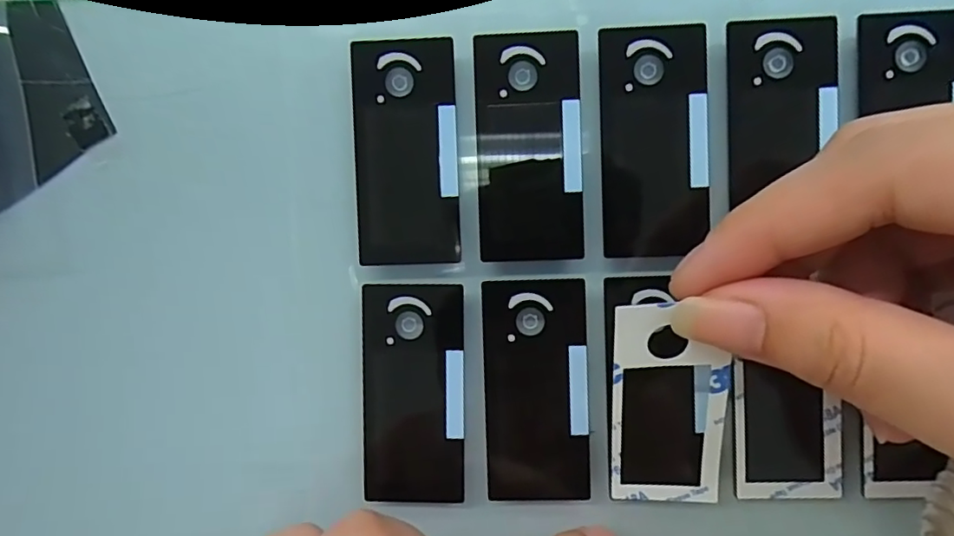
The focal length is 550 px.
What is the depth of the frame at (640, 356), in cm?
13.6
